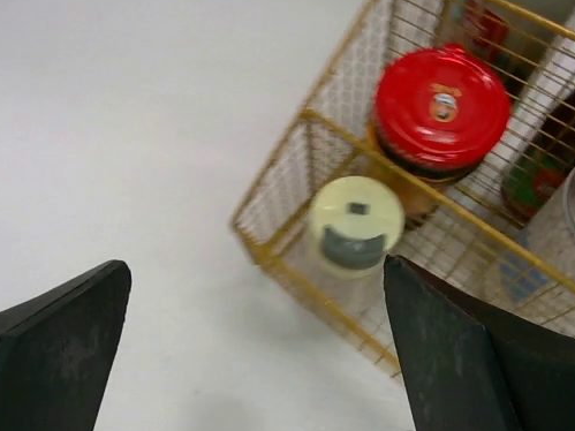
Q: distance from pixel column 464, row 335 to pixel column 67, row 216 (cm)?
A: 40.6
Q: How far into the scene is pixel column 339, row 392, counting from the camera (cm)?
A: 33.8
Q: Which one is farther, camera-wise: pixel column 222, row 111 or pixel column 464, row 335?
A: pixel column 222, row 111
